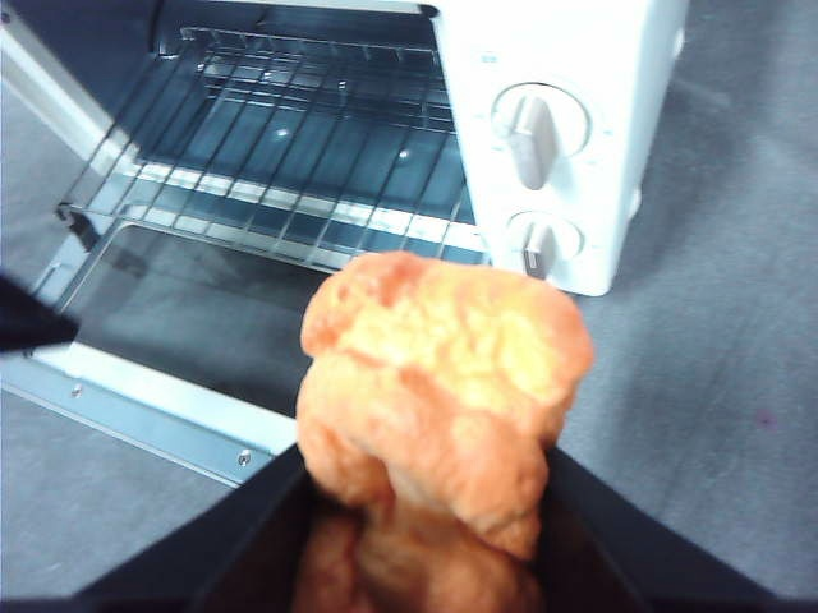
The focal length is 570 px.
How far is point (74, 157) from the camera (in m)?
0.518
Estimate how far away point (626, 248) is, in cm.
36.0
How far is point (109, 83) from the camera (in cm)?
38.9
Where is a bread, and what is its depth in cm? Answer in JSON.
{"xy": [442, 396], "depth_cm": 8.7}
